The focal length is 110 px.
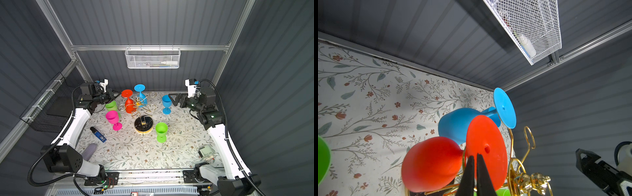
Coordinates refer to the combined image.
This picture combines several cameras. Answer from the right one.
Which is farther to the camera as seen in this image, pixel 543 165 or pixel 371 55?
pixel 543 165

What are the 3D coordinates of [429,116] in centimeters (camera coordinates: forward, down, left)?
(41.7, 6.4, 17.2)

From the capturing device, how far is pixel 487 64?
0.61m

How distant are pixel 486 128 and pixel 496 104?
6.1cm

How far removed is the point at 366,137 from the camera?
0.28m

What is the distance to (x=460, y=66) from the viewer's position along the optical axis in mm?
574

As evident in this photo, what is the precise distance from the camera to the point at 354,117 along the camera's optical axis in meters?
0.27

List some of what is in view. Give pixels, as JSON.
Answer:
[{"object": "red glass", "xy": [433, 163]}]

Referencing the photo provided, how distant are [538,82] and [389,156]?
0.89 meters

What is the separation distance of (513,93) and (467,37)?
2.061ft

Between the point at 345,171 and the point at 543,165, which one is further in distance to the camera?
the point at 543,165

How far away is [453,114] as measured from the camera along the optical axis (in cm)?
25.8

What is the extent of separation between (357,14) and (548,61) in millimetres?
911

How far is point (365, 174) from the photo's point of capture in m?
0.25

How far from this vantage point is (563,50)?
64.9 cm

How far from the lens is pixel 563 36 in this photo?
21.21 inches

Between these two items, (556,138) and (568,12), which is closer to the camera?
(568,12)

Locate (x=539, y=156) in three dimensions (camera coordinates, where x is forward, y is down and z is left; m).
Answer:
(0.743, 0.368, -0.436)
